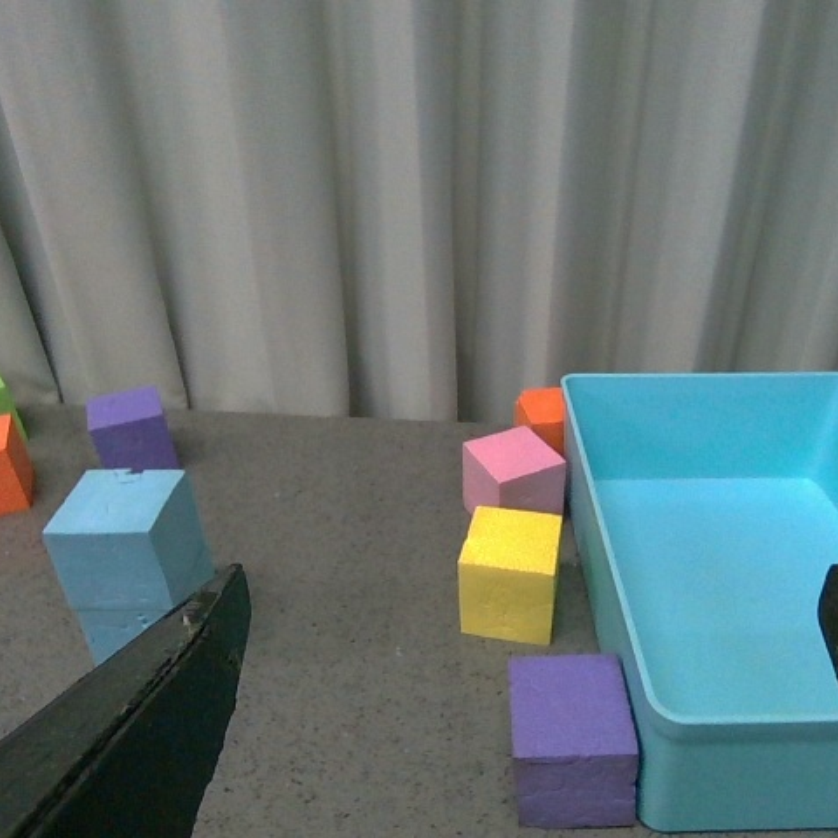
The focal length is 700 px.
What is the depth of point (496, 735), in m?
0.393
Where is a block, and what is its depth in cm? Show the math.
Pixel: (570, 702)
Opposite edges: (511, 744), (635, 738)
Size in pixels = √((635 − 511)² + (744 − 738)²) = 124 px
Actual size ≈ 5.9 cm
Distance from the camera = focal length × actual size ÷ size in pixels = 700 × 5.9 ÷ 124 = 33.3 cm
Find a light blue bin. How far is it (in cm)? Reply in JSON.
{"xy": [720, 487], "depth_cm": 60.2}
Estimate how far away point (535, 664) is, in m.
0.364
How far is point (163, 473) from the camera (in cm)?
40.8
